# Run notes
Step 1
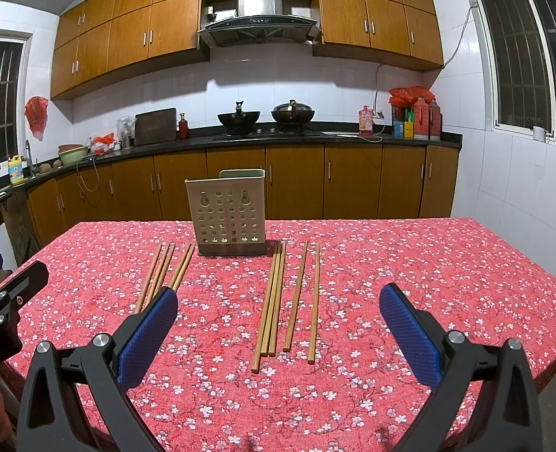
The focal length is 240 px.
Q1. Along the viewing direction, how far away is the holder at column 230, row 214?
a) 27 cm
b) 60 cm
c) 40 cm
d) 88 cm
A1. c

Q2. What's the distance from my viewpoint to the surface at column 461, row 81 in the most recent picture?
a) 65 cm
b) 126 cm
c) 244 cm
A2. b

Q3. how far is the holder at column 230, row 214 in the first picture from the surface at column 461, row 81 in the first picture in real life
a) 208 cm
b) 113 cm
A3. a

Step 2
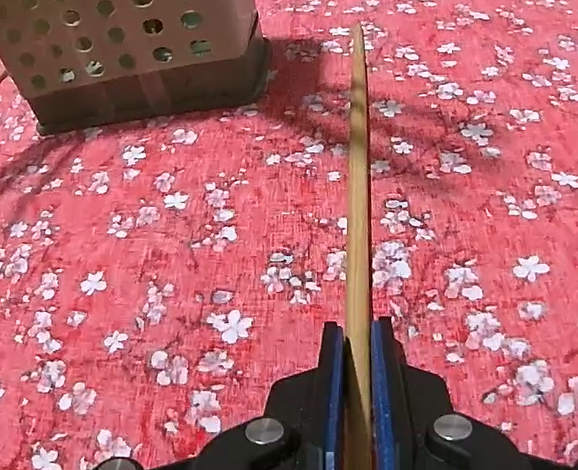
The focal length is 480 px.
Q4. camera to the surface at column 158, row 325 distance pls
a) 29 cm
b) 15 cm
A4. b

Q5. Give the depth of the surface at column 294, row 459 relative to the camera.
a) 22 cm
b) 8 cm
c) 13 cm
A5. b

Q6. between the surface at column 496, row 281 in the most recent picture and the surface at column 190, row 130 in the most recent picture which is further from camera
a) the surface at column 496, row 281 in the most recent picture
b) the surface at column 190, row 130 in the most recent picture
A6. b

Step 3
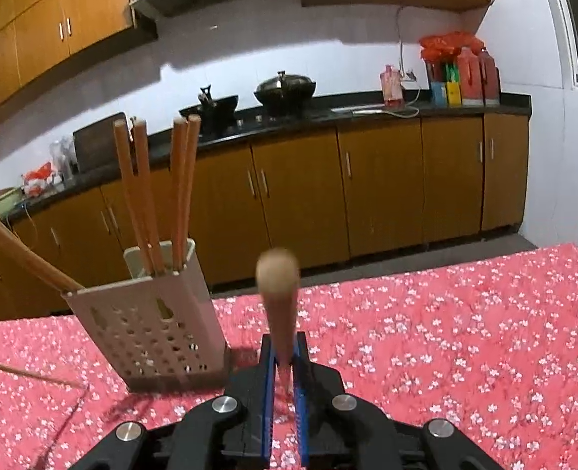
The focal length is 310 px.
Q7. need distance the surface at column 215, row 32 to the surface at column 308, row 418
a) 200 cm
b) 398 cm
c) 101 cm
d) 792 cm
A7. a

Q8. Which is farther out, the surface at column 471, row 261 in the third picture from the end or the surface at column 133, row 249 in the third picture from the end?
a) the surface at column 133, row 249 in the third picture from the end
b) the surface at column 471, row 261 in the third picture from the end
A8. a

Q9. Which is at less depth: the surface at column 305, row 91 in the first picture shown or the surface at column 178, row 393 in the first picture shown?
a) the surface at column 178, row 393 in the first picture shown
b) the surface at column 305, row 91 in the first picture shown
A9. a

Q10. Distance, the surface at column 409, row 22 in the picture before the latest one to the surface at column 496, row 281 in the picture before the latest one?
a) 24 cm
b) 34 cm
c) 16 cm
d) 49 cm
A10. c

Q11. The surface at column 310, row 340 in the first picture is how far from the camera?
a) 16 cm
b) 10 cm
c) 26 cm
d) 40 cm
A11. c

